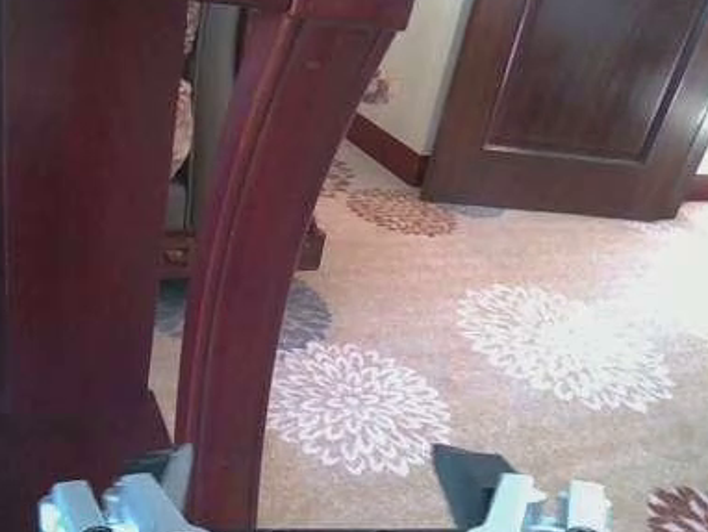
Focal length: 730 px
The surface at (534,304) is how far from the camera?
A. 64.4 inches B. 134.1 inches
A
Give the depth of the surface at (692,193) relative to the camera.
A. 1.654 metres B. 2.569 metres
B
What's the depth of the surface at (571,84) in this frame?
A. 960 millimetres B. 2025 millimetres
B
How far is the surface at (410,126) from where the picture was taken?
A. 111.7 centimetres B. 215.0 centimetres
B
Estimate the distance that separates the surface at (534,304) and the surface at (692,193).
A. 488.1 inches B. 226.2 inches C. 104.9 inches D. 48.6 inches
D
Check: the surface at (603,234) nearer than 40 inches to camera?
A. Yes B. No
B
